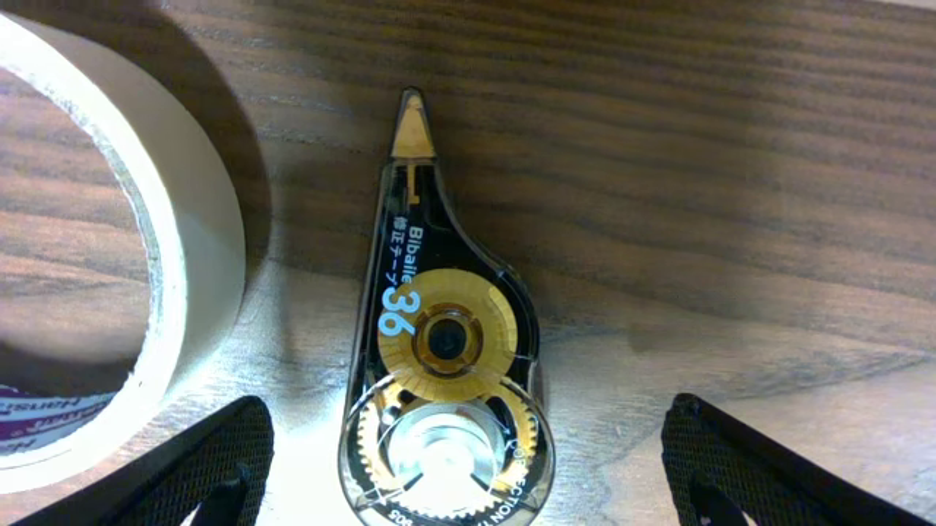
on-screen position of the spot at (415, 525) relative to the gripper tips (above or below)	below
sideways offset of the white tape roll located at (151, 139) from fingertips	5 cm to the left
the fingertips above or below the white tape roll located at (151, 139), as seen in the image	below
